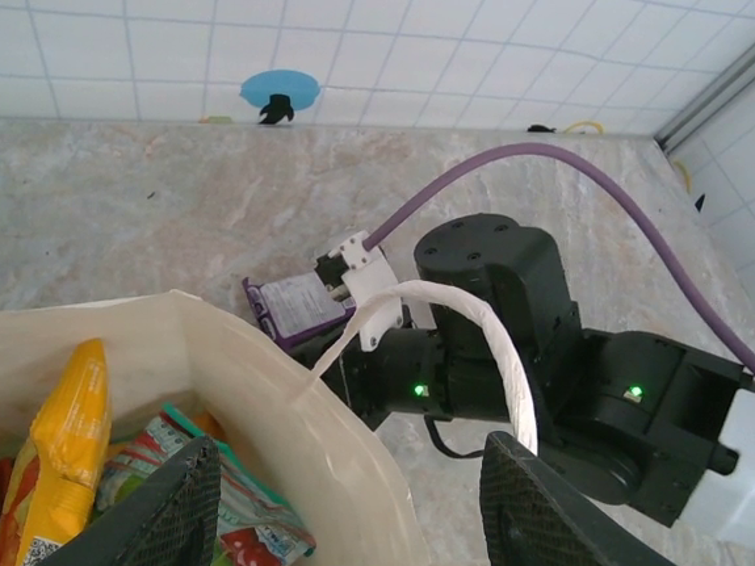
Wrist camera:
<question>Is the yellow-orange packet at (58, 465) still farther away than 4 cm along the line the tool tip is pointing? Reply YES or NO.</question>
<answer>YES.</answer>
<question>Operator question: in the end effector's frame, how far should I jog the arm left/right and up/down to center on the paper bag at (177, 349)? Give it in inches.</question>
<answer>It's 3.4 in left and 3.1 in down in the gripper's frame.</answer>
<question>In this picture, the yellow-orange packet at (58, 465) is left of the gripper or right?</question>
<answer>I'd say left.</answer>
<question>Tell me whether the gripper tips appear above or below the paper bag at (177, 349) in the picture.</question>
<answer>In the picture, the gripper tips are below the paper bag at (177, 349).</answer>
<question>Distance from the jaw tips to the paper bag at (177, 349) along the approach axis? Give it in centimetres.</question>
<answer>Approximately 14.9 cm.</answer>
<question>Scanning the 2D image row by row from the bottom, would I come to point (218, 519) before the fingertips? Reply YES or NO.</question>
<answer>YES.</answer>
